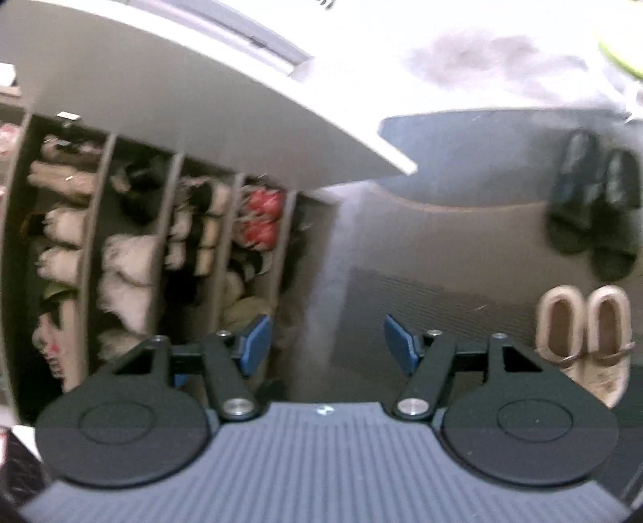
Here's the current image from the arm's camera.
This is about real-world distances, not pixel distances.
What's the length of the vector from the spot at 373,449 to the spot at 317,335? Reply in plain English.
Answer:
Looks like 90.6 cm.
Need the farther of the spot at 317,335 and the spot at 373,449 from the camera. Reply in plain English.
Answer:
Looks like the spot at 317,335.
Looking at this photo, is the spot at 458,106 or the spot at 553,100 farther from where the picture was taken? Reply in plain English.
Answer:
I'd go with the spot at 458,106.
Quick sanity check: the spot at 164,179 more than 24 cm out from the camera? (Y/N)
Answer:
Y
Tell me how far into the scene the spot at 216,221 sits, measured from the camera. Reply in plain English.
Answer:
Roughly 72.7 cm from the viewpoint.
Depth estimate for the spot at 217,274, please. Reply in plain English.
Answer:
It's 71.6 cm away.
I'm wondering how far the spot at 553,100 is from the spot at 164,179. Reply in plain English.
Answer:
Around 98.3 cm, point to point.
